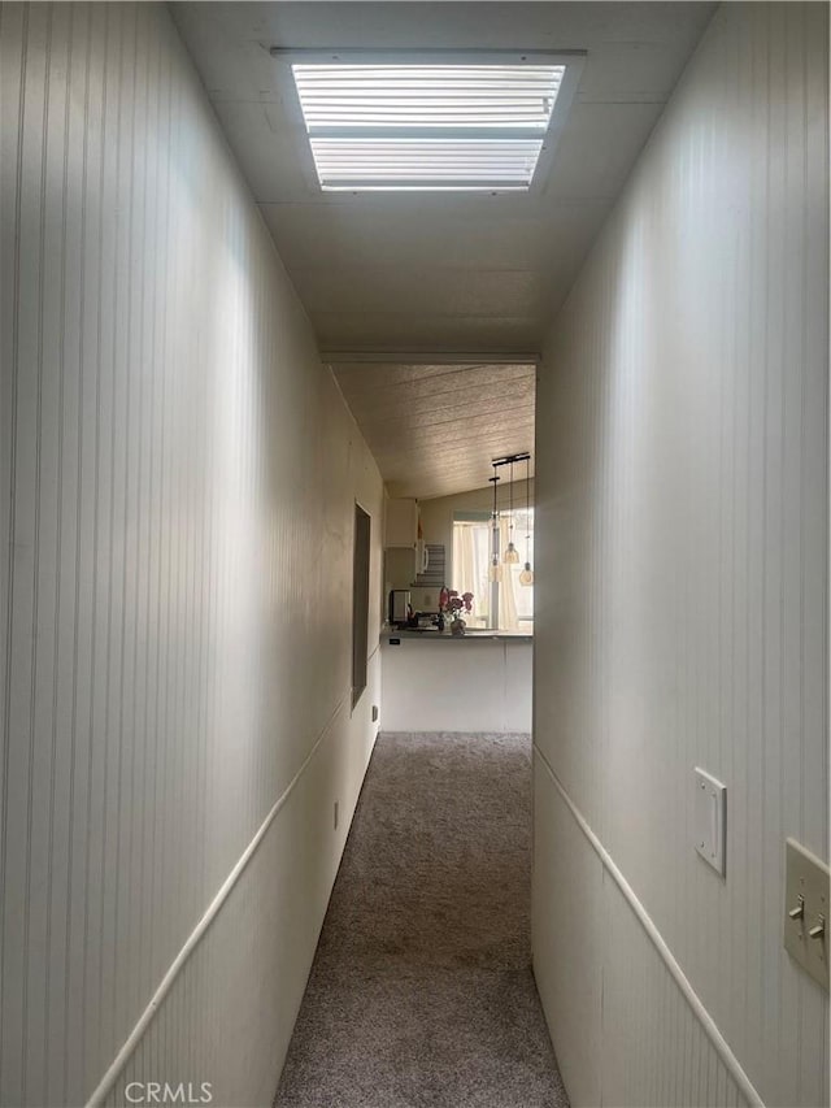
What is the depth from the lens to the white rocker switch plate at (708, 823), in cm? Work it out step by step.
Edges: (695, 767), (722, 879)
Physical span parallel to the image plane ≈ 17.3 cm
Span in the image = √((722 − 695)² + (879 − 767)²) = 115 px
Focal length ≈ 630 px
Distance from the camera = focal length × physical span / span in the image = 630 × 17.3 / 115 = 94.8 cm
